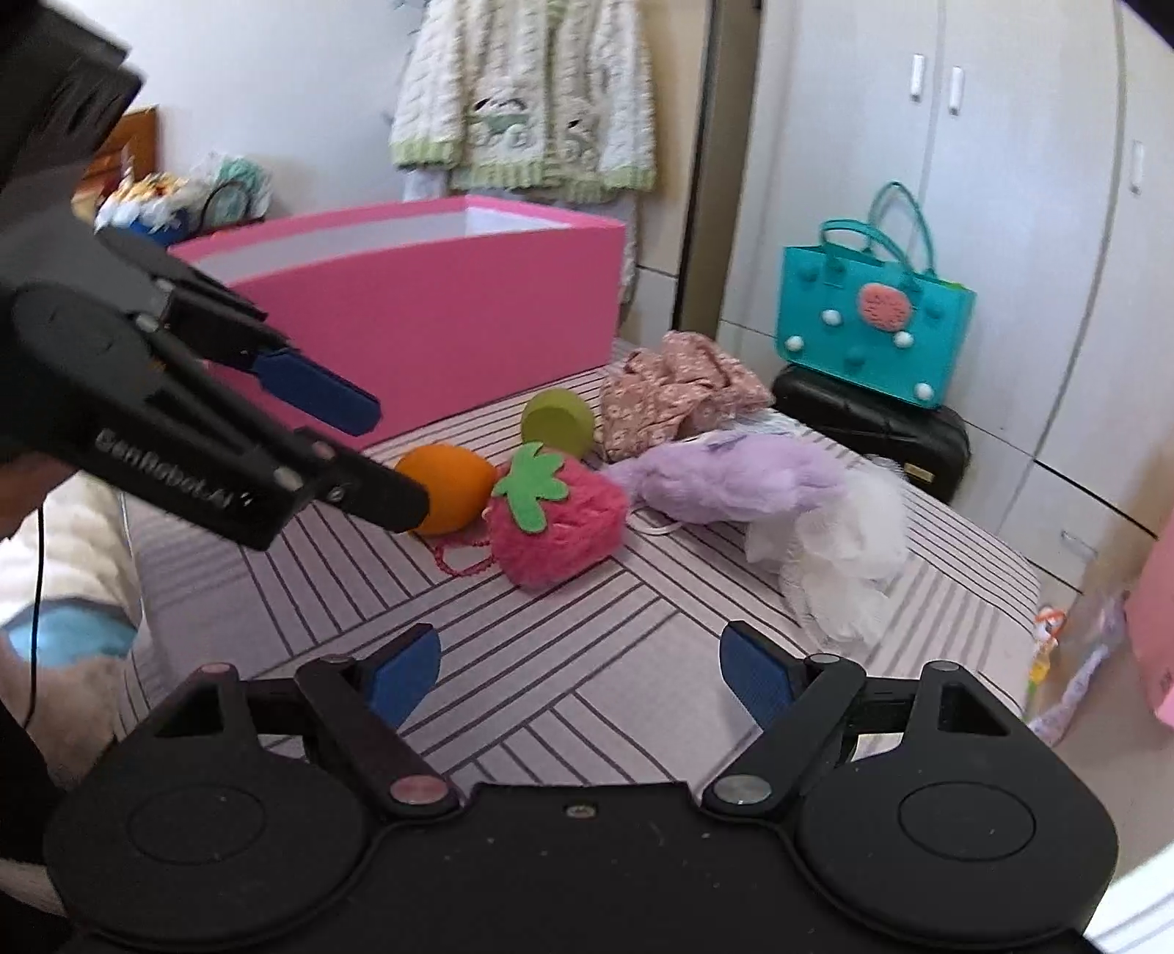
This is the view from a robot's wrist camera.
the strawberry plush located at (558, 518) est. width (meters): 0.05
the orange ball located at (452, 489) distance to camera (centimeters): 22
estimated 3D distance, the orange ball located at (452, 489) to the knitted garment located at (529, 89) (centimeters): 100
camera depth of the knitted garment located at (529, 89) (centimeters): 82
